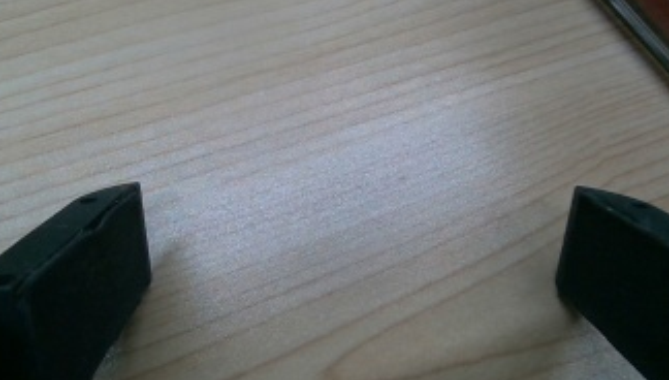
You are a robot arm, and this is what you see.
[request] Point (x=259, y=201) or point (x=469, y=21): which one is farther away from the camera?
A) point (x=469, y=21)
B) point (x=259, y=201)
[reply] A
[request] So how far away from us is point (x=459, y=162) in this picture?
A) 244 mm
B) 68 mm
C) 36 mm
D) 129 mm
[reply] D
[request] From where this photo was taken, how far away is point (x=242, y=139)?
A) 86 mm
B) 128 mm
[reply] B
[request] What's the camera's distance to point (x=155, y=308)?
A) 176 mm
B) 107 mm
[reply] B
